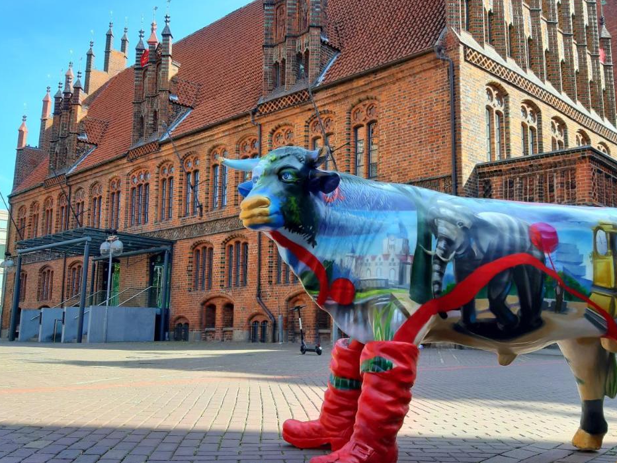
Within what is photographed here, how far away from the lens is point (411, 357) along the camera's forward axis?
11.1 ft

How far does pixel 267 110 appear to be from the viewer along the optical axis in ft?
78.0

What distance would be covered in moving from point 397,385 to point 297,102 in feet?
66.1

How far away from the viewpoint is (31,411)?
244 inches

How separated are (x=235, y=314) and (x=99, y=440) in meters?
19.1

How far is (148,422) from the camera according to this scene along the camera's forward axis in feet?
18.4

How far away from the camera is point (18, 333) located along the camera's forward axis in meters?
34.8

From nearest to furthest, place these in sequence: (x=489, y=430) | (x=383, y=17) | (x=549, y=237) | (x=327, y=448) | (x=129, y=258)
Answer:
(x=549, y=237) < (x=327, y=448) < (x=489, y=430) < (x=383, y=17) < (x=129, y=258)

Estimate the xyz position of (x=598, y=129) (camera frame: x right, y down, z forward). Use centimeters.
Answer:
(1139, -398, 2377)

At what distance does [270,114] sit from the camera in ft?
77.7

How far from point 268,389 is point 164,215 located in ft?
69.0

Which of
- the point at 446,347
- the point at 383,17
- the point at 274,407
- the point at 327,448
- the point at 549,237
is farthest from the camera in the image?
the point at 383,17

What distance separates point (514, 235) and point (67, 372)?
924 centimetres

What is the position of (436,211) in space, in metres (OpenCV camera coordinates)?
(0.78, -0.12, 3.75)

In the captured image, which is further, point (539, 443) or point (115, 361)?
point (115, 361)

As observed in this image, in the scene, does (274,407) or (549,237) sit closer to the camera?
(549,237)

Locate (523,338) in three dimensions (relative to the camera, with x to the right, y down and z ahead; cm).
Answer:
(131, 65, 374)

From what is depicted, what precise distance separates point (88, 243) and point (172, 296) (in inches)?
164

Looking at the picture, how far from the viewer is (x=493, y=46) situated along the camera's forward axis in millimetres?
19570

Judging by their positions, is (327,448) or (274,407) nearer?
(327,448)

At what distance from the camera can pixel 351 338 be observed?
4.18 meters

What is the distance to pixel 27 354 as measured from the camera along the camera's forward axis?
16.6m

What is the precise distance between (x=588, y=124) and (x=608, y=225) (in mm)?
21686
